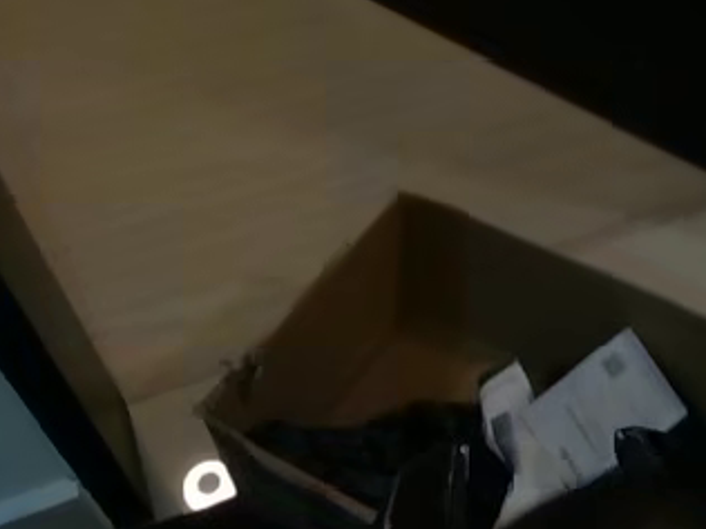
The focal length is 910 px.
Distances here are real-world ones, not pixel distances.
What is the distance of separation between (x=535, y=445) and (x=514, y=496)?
49 millimetres

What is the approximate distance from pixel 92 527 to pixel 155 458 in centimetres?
9.0

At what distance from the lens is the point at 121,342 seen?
895mm

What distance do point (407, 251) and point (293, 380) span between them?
0.539 ft

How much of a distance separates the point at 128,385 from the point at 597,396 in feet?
1.411

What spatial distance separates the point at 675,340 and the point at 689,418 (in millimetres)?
71

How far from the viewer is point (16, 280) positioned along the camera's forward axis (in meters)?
0.566

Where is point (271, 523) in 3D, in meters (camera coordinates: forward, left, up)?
(0.737, 0.065, -0.211)

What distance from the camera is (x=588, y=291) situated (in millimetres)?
716

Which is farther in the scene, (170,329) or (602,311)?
(170,329)

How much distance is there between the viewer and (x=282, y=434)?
696mm

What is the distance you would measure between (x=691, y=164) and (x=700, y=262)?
0.154m

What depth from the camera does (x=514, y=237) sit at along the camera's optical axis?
0.728 metres

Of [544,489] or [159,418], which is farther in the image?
[159,418]

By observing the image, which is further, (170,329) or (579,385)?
(170,329)

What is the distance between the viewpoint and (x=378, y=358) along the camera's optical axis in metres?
0.826

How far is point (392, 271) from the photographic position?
80.2 centimetres

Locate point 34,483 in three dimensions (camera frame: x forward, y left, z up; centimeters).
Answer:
(68.3, 23.0, -16.1)

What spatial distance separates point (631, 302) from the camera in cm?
69.7

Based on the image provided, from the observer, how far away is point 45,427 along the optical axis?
2.053ft

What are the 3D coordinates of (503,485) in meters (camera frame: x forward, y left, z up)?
(0.675, -0.114, -0.170)
